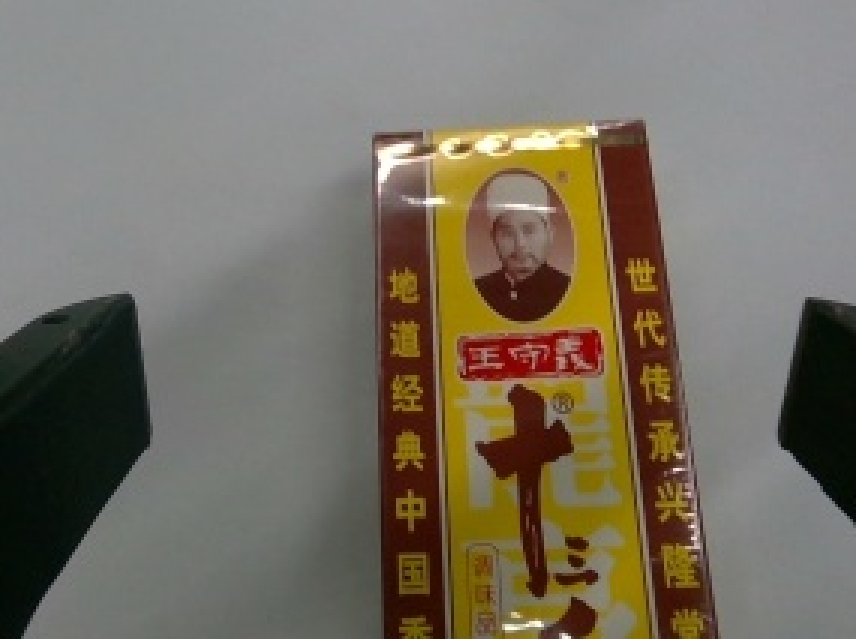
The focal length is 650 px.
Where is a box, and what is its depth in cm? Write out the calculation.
Position in the image: (542, 541)
Opposite edges: (380, 392), (681, 379)
Size in pixels = sqrt((681 - 380)**2 + (392 - 379)**2) = 301 px
Real size ~ 5.7 cm
Distance = focal length * real size / size in pixels = 650 * 5.7 / 301 = 12.3 cm
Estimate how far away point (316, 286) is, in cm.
16.2
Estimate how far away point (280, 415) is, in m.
0.154
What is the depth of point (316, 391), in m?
0.155
